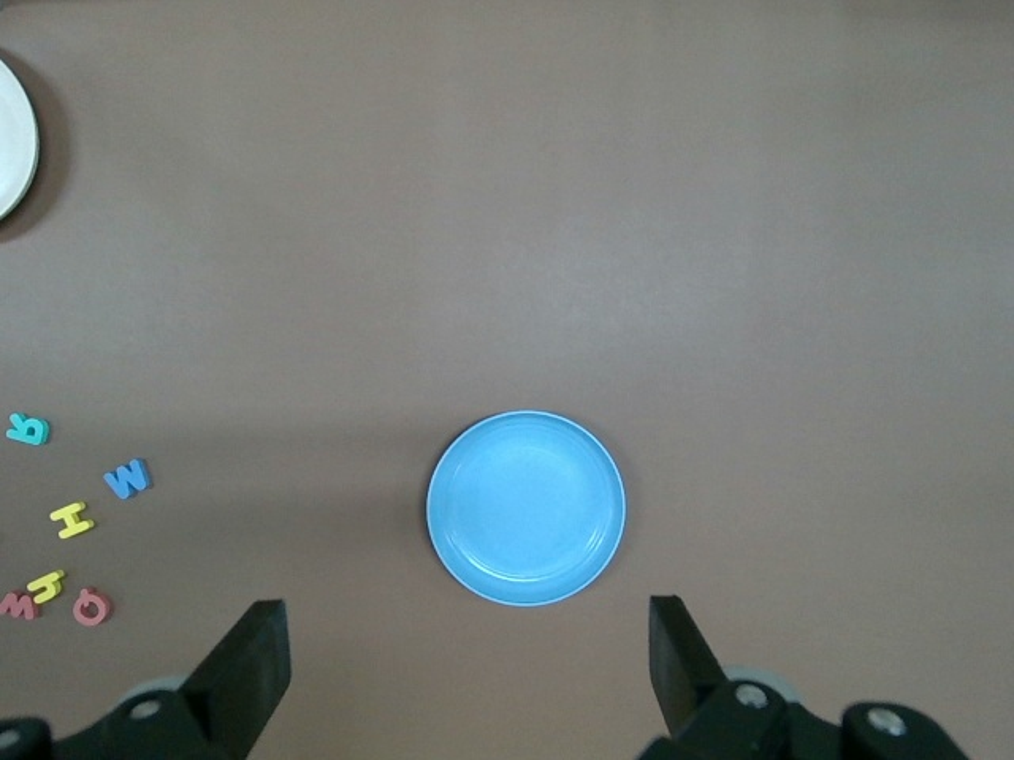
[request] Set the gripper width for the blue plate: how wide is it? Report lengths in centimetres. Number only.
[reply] 19.6
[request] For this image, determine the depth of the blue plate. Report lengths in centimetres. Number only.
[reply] 62.6
